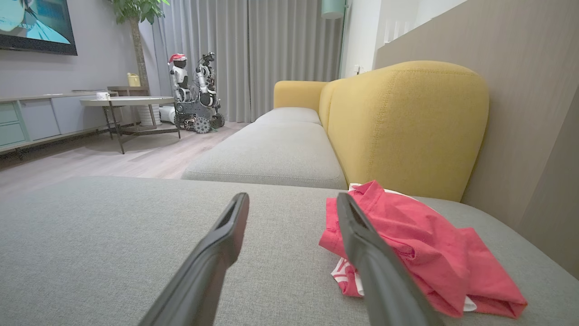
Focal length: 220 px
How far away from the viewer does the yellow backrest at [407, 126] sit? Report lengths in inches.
22.3 in, roughly.
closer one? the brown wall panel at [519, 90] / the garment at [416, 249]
The nearer one is the garment.
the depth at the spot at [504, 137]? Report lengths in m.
Close to 0.526 m.
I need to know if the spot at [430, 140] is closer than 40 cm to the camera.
Nope.
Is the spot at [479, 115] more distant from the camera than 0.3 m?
Yep.
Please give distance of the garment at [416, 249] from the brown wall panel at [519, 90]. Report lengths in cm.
56.0 cm
